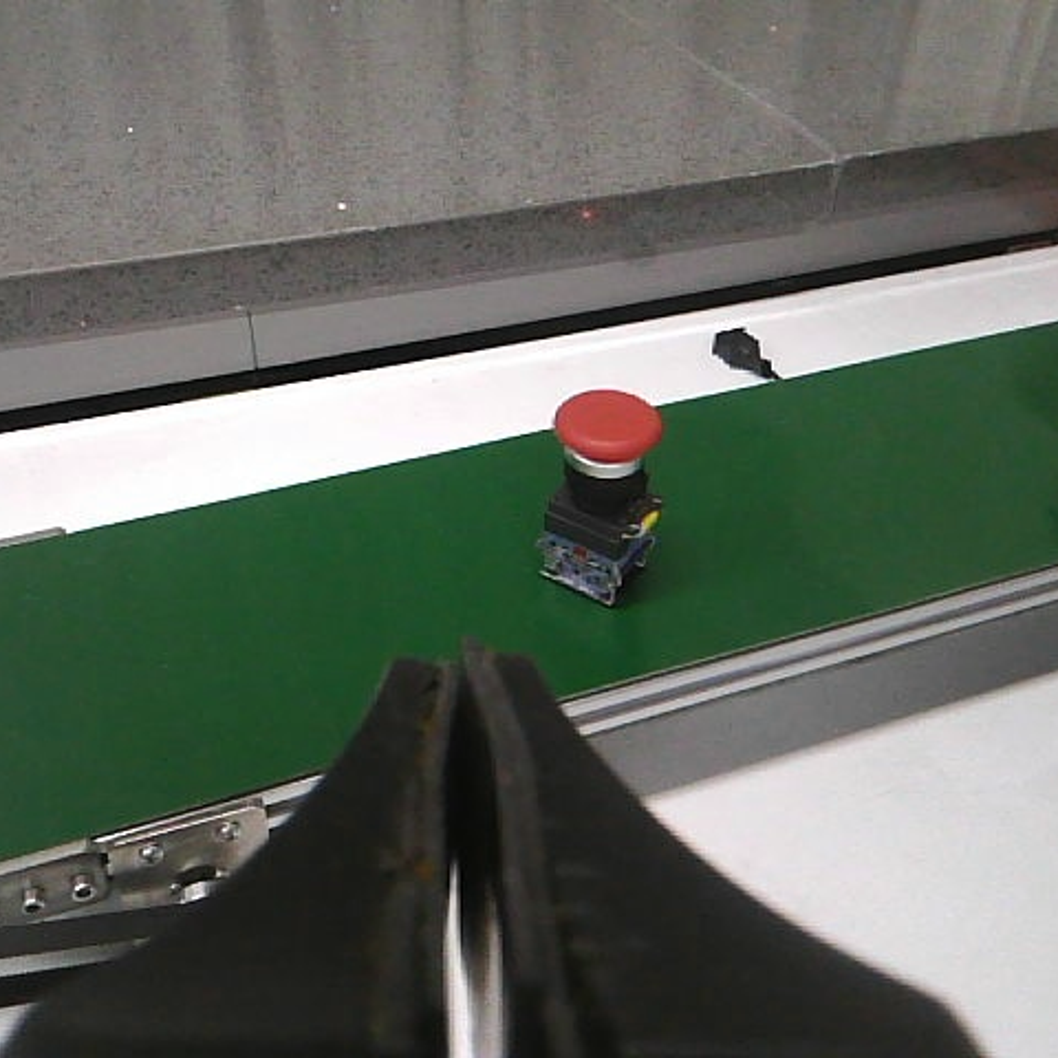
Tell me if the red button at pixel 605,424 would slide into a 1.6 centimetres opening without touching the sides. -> Nope.
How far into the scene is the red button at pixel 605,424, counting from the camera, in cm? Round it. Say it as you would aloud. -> Thirty-seven centimetres.
